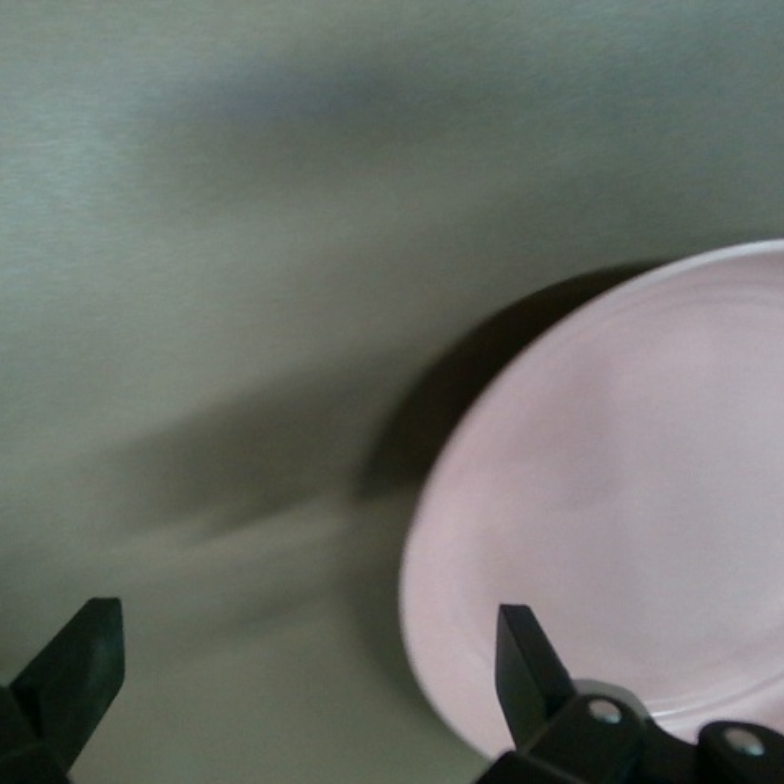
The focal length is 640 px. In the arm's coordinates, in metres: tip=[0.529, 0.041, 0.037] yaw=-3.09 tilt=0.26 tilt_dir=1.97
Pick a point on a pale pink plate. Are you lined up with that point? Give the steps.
Pale pink plate: at (652, 482)
Spot straight below the gripper: (306, 549)
Offset right in the picture ≈ 0.113 m
Offset up in the picture ≈ 0.018 m
Picture right, in the arm's axes = (cos(yaw), sin(yaw)) = (cos(-3.09), sin(-3.09)) = (-0.999, -0.052)
Picture up, in the arm's axes = (-sin(yaw), cos(yaw)) = (0.052, -0.999)
Move = offset right × picture right + offset up × picture up = 0.113 × (-0.999, -0.052) + 0.018 × (0.052, -0.999) = (-0.112, -0.024) m
Target = tip + move = (0.529, 0.041) + (-0.112, -0.024) = (0.417, 0.017) m
Length of the move = √((-0.112)² + (-0.024)²) = 0.115 m
Lined up (within 0.02 m)? 0.115 ≥ 0.02, so no
